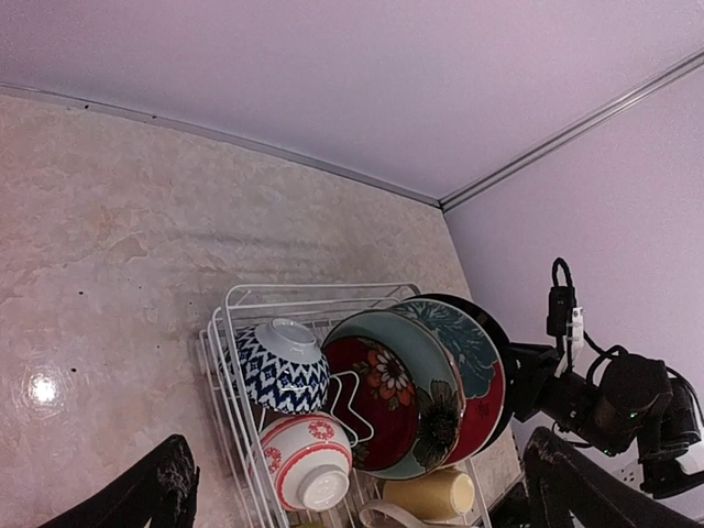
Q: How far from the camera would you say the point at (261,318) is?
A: 0.475 m.
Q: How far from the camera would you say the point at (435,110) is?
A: 0.668 m.
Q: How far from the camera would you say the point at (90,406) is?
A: 0.287 m.
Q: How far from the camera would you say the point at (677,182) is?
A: 0.653 m.
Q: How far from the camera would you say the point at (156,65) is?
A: 0.411 m.
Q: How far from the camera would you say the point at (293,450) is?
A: 0.312 m.
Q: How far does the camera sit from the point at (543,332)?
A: 0.864 m.
